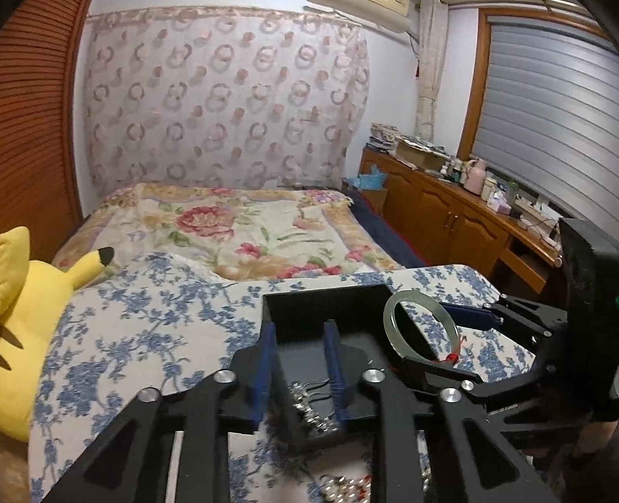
[request] Depth of pixel (431, 339) from the viewer? Tell me briefly.
[reply] I'd estimate 270 millimetres.
[request] Depth of pixel (468, 106) from the viewer? Tell me briefly.
[reply] I'd estimate 1451 millimetres.
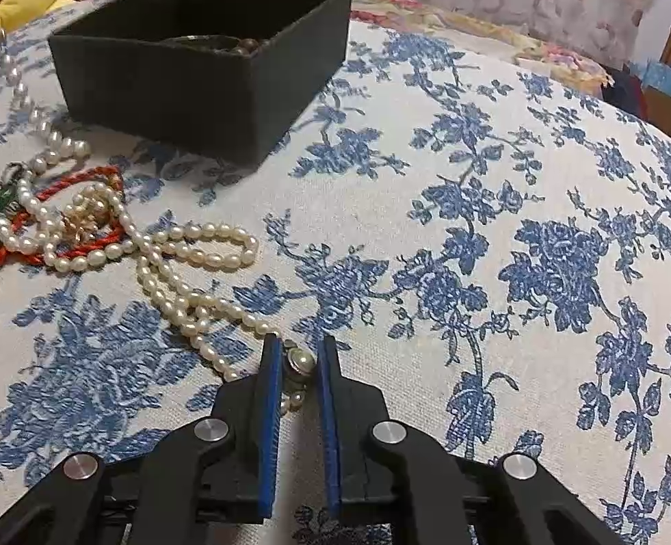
[request] Depth of pixel (243, 14) from the viewer? Tell me briefly.
[reply] I'd estimate 236 millimetres.
[request] Depth of pixel (324, 126) from the viewer? Tell me briefly.
[reply] I'd estimate 207 millimetres.
